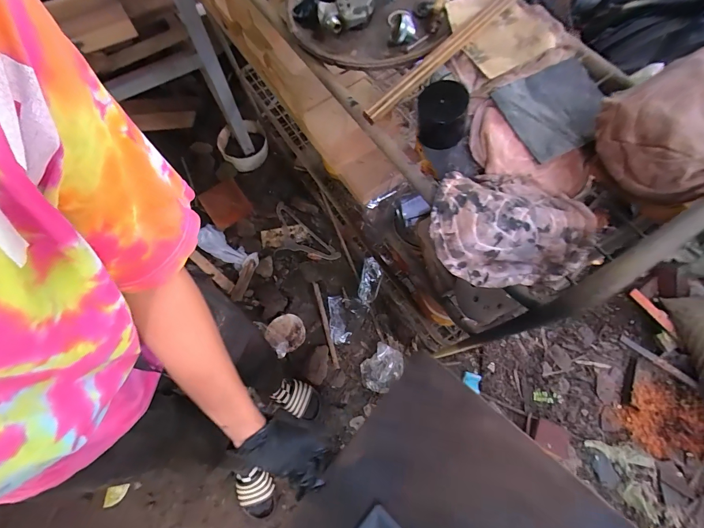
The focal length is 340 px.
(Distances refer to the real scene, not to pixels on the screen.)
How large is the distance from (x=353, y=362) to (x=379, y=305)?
24.3 centimetres

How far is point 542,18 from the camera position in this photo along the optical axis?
0.512 meters

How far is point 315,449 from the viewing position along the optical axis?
1.560 ft

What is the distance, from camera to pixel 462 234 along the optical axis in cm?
38.3

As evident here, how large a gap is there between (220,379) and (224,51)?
4.664 ft

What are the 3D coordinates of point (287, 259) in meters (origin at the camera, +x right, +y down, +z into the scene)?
(-0.288, -0.019, 1.488)

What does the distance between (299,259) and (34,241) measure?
126.0 centimetres

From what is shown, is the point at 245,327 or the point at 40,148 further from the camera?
the point at 245,327

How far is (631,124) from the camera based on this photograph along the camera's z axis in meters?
0.345

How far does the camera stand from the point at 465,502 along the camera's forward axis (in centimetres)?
42.9

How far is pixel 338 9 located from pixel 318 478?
68.9 centimetres

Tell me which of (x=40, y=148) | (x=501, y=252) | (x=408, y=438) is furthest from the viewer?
(x=408, y=438)

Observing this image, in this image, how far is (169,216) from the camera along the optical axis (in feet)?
1.123

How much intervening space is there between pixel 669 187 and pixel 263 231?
1442 mm

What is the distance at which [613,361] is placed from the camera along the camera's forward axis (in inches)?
48.68

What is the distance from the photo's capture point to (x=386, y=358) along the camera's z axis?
126.4 centimetres

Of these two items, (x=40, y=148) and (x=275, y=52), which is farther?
(x=275, y=52)

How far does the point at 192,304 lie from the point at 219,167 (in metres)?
1.551

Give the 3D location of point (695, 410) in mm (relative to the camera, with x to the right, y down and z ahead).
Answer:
(1179, 505, 1157)

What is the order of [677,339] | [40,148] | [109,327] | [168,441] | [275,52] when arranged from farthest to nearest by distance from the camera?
1. [677,339]
2. [275,52]
3. [168,441]
4. [109,327]
5. [40,148]

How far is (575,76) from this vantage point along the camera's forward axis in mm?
467

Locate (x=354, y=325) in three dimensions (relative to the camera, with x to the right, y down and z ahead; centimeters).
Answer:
(0.8, 24.2, 132.3)

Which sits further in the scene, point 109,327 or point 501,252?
point 501,252
